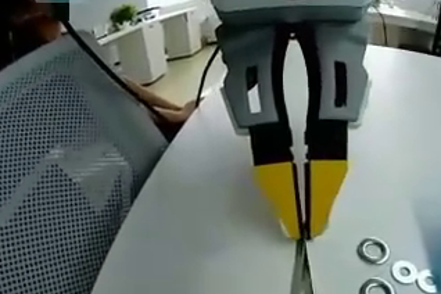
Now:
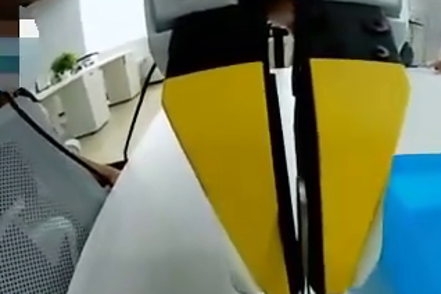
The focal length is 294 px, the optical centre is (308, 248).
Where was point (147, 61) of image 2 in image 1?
[209, 20]
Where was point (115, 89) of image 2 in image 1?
[175, 44]
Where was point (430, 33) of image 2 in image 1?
out of view
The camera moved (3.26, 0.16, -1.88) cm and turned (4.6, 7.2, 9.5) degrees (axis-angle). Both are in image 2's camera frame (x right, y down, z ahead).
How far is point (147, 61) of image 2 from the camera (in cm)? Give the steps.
Same point in image 1: (209, 20)
Lens distortion: too large to triangulate
Depth ≈ 307.3 cm
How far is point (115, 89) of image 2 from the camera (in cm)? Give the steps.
Same point in image 1: (175, 44)
Lens distortion: too large to triangulate
Depth ≈ 278.8 cm
